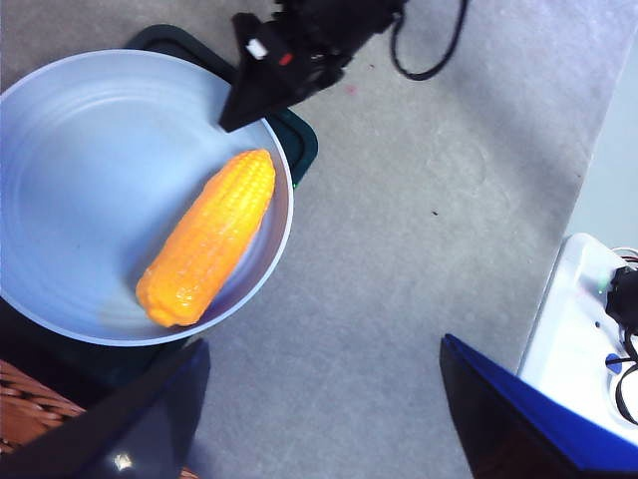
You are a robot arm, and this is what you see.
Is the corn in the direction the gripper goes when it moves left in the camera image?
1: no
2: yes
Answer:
2
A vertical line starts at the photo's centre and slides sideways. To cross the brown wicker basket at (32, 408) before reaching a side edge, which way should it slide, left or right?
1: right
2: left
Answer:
2
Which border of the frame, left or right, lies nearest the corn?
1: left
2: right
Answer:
1
